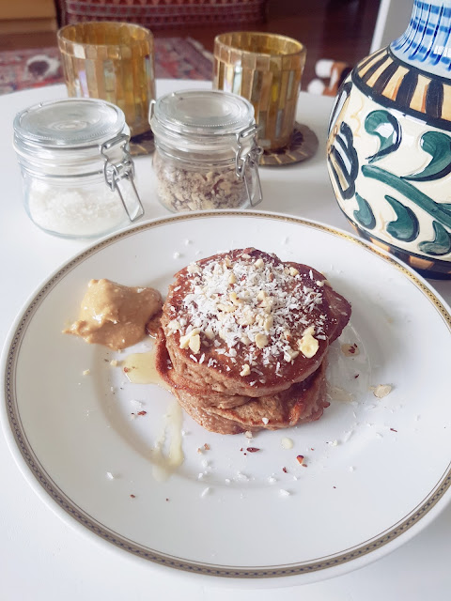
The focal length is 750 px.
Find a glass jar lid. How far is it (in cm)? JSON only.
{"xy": [69, 123], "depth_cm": 55.7}
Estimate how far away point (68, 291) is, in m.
0.501
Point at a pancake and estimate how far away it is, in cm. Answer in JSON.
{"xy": [248, 340], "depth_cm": 45.4}
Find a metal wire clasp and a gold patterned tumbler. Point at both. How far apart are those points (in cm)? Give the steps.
Metal wire clasp: at (121, 175), depth ≈ 56.7 cm
Gold patterned tumbler: at (262, 79), depth ≈ 62.0 cm
Gap across the image ≈ 14.1 cm
Depth gap = 62.0 − 56.7 = 5.3 cm
Distance = √(gap across the image² + depth gap²) = √(14.1² + 5.3²) = 15.1 cm
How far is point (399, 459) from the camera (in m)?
0.429
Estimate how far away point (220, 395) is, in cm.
45.1
